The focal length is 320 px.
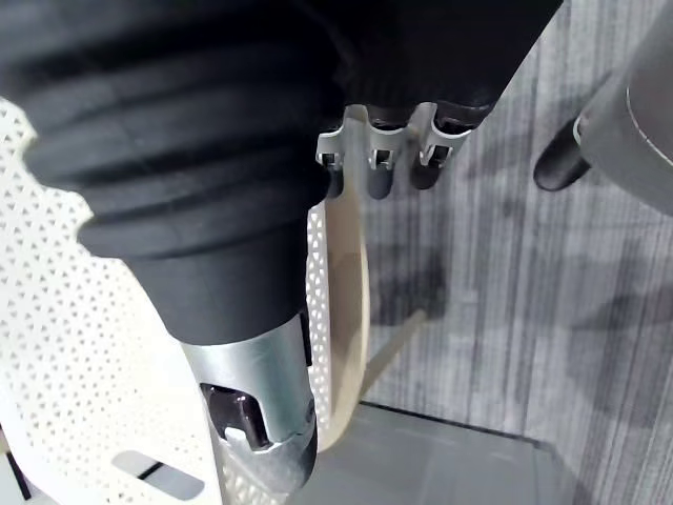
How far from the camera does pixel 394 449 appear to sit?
1.904ft

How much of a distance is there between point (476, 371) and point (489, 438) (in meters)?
0.123

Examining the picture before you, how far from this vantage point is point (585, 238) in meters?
0.509

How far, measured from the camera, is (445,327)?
617 millimetres

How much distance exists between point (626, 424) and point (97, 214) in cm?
78.4

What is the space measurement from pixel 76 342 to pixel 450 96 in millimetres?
349

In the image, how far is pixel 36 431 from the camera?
10.01 inches

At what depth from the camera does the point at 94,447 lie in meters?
0.268

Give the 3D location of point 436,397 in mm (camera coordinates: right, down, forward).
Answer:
(222, 274, 653)

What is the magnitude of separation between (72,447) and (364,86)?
0.352 meters

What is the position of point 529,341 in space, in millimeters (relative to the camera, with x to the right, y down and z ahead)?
(362, 140, 573)

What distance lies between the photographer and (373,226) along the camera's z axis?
64.0cm

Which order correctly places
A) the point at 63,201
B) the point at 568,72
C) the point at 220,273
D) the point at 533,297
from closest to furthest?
1. the point at 220,273
2. the point at 63,201
3. the point at 568,72
4. the point at 533,297

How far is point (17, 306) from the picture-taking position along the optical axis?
0.831 feet

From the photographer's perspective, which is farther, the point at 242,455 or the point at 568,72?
the point at 568,72

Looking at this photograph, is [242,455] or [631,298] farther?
[631,298]

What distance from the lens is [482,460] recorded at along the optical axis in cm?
54.8

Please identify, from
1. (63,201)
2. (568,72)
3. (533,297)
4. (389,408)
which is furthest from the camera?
(389,408)

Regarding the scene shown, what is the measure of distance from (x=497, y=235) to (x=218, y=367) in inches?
23.18

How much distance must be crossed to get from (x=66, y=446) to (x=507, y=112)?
2.259 ft

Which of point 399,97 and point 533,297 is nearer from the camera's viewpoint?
point 399,97

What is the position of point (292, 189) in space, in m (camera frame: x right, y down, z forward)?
(-0.006, -0.013, 0.054)

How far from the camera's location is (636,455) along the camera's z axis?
21.08 inches
